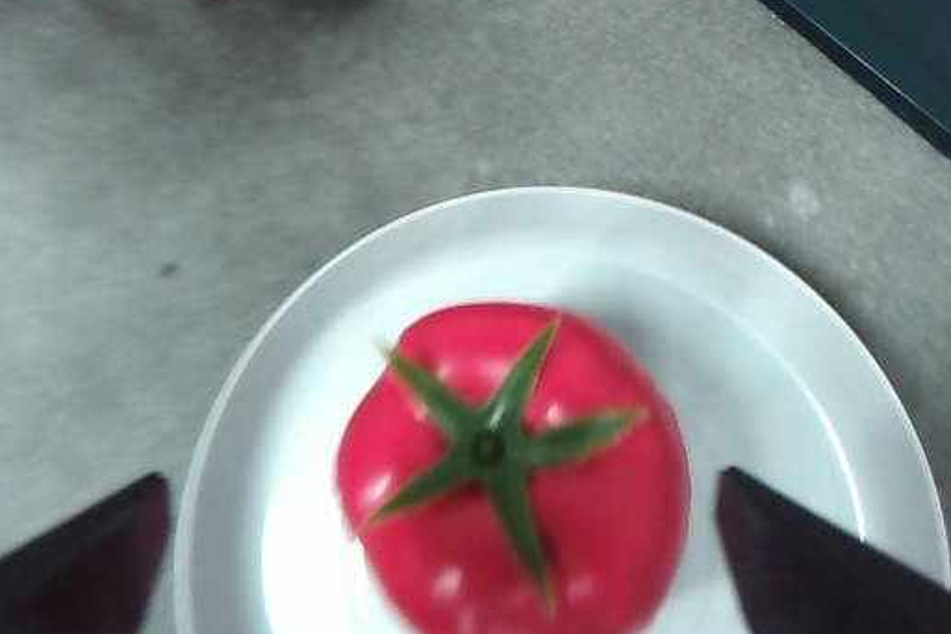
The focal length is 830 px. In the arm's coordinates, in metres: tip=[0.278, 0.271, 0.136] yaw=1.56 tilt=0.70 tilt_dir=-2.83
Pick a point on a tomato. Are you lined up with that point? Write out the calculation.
Tomato: at (512, 482)
Going straight down, the gripper lands at: (496, 507)
Offset right in the image ≈ 0.003 m
Offset up in the image ≈ 0.005 m
Image right, in the arm's axes = (cos(yaw), sin(yaw)) = (cos(1.56), sin(1.56)) = (0.011, 1.000)
Image up, in the arm's axes = (-sin(yaw), cos(yaw)) = (-1.000, 0.011)
Move = offset right × image right + offset up × image up = 0.003 × (0.011, 1.000) + 0.005 × (-1.000, 0.011) = (-0.005, 0.003) m
New position = tip + move = (0.278, 0.271) + (-0.005, 0.003) = (0.273, 0.274) m
Length of the move = √((-0.005)² + 0.003²) = 0.006 m
Lined up (within 0.02 m)? 0.006 < 0.02, so yes
